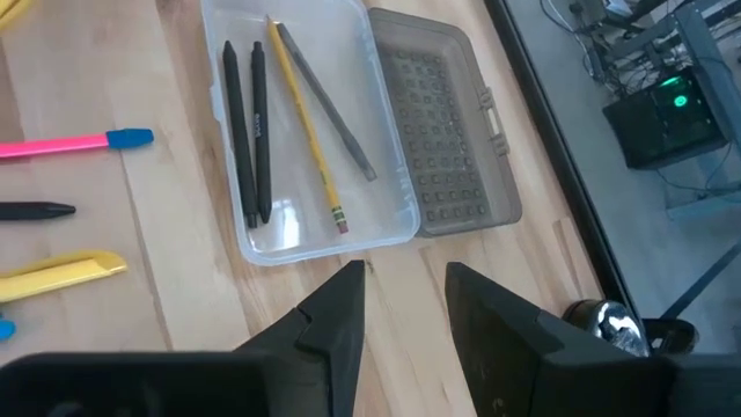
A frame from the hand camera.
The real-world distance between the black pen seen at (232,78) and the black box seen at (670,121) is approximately 274.7 cm.
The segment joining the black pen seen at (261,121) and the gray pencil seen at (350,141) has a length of 7.2 cm.
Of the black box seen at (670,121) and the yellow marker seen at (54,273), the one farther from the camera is the black box.
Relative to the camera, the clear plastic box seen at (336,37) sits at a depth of 33.7 cm.
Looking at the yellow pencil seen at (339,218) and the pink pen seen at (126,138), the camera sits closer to the pink pen.
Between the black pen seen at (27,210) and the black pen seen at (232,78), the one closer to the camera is the black pen seen at (27,210).
